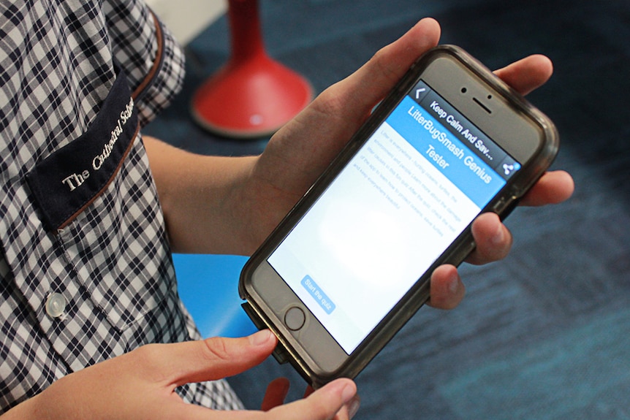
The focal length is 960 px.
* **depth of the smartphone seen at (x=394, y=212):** 15.0 inches
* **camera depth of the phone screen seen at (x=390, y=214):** 15.0 inches
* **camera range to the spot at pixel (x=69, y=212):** 13.2 inches
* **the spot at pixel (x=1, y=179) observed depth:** 12.4 inches
